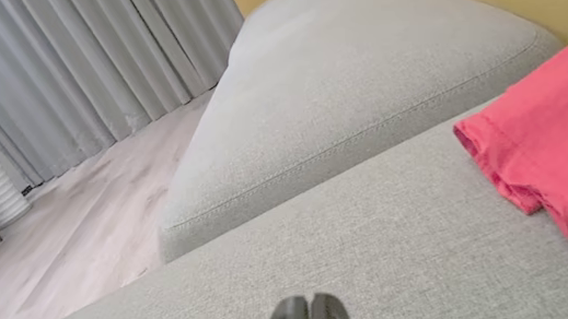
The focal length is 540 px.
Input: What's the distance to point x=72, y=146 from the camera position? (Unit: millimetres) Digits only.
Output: 3855
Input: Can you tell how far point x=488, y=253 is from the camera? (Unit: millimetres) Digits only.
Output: 243
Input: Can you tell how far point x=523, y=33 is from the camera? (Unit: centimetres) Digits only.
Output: 63.7
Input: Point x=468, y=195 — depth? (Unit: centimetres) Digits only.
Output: 29.8
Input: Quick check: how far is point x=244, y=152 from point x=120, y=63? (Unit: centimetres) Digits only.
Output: 318.0
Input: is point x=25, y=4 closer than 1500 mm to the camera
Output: No.
